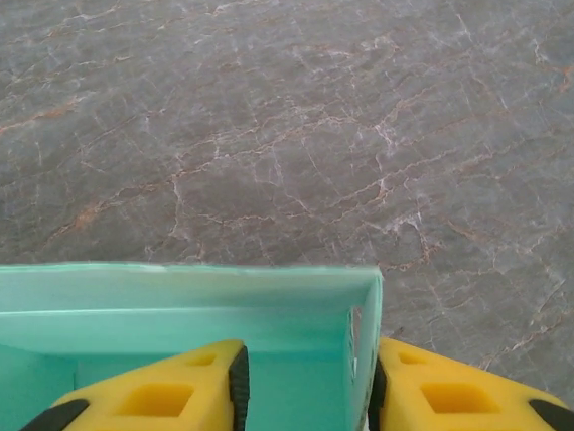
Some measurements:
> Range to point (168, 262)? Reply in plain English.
The camera's distance to point (168, 262) comes out to 246 mm.
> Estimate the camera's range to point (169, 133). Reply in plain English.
From the lens, point (169, 133) is about 289 mm away.
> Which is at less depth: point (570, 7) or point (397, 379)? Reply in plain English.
Comparing how far point (570, 7) and point (397, 379) are from the camera, the nearer is point (397, 379).
